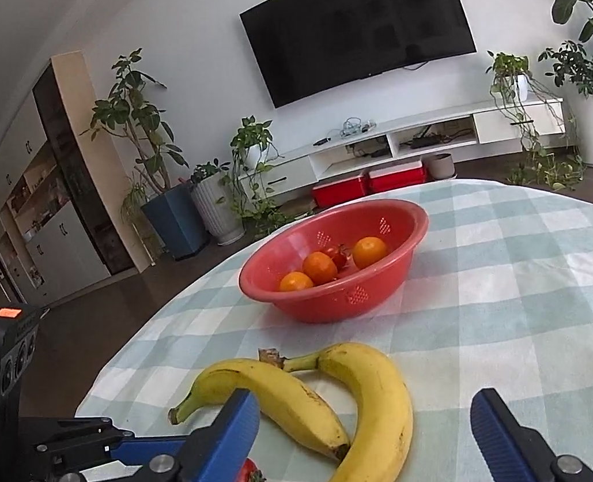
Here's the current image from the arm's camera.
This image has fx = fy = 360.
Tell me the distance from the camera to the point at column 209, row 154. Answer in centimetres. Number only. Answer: 261
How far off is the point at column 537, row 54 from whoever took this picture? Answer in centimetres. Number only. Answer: 156
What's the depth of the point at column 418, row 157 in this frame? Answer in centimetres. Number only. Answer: 202
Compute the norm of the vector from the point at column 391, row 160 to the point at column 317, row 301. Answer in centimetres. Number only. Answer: 185
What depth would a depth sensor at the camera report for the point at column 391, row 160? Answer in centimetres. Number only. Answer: 198
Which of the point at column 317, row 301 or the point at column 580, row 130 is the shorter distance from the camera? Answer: point at column 317, row 301
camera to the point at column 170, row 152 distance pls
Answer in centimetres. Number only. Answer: 251
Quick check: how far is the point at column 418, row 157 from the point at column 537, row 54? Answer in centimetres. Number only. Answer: 105
